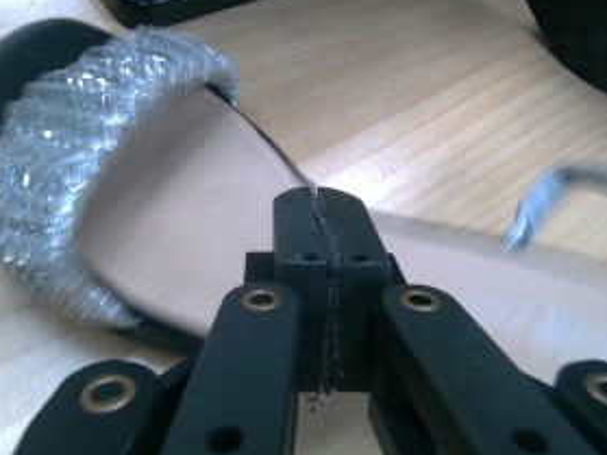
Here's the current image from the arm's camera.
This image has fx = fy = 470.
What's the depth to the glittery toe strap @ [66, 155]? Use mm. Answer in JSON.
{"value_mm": 115}
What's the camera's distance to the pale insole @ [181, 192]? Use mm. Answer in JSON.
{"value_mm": 156}
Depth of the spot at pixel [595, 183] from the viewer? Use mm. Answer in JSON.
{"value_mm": 222}
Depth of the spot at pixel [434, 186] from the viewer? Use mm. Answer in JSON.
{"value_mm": 196}
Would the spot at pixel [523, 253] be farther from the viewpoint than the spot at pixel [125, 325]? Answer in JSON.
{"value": true}
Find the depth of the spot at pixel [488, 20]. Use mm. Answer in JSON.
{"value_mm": 260}
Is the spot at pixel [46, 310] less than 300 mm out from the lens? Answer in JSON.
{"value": true}
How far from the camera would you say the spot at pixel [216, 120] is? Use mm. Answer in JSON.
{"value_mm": 170}
